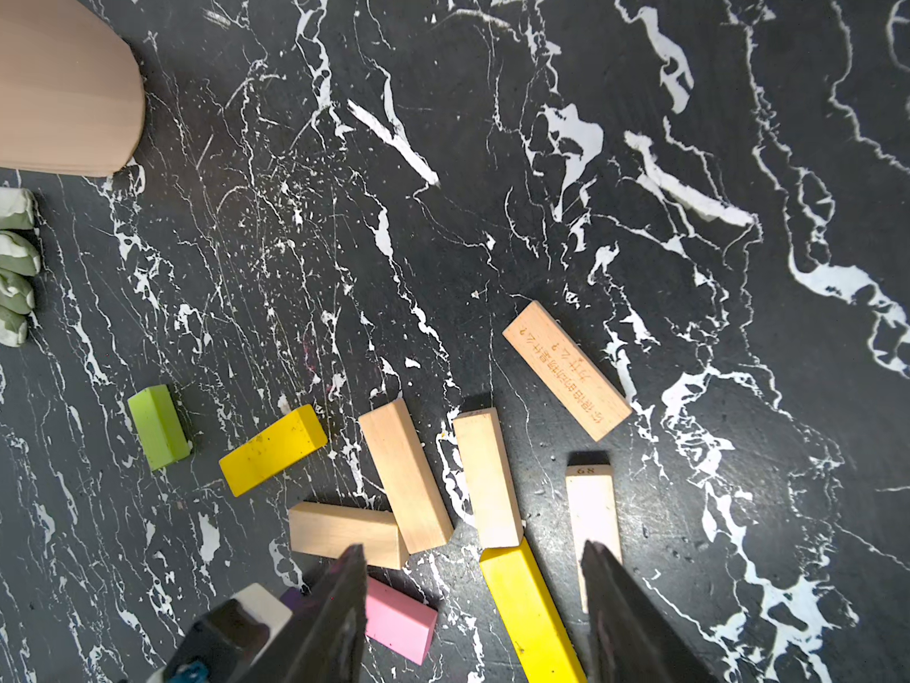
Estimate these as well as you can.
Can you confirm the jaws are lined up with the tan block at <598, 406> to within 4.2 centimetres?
No
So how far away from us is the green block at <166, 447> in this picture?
About 30.9 centimetres
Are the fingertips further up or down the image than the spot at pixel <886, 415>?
Down
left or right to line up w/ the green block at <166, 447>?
Left
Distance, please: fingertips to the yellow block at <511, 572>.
About 15.2 centimetres
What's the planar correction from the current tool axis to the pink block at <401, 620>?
5.3 centimetres left and 17.8 centimetres down
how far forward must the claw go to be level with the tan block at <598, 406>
About 10.6 centimetres
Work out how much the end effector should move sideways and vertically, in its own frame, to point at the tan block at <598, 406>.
6.2 centimetres right and 2.9 centimetres down
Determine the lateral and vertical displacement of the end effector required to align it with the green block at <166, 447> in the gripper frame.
25.5 centimetres left and 11.9 centimetres down
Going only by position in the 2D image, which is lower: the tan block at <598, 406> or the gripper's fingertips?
The gripper's fingertips
